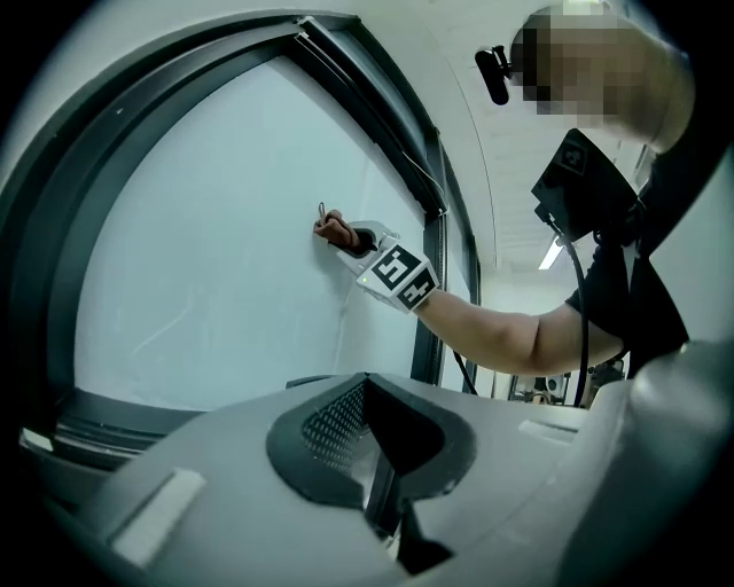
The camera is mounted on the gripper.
Which object has the greater depth, point (212,269) or point (475,280)?
1: point (475,280)
2: point (212,269)
1
Tell me the distance between point (305,216) and point (212,269).
1: 7.2 inches
2: 3.3 inches
1
Give me the range from the camera to point (225,323).
1: 12.2 inches
2: 19.7 inches
3: 7.5 inches
3
Find the depth of point (311,166).
1: 11.8 inches
2: 18.3 inches
1
distance camera point (350,141)
1: 7.8 inches
2: 15.3 inches
3: 30.0 inches
4: 4.0 inches
2
Let me check the distance from point (242,228) to point (475,280).
1: 98.1 inches
2: 48.2 inches
1
What depth does the camera see point (305,216) at?
1: 11.6 inches
2: 24.7 inches
1
What distance separates point (242,228) from the camera?
1: 8.3 inches
2: 15.6 inches
1
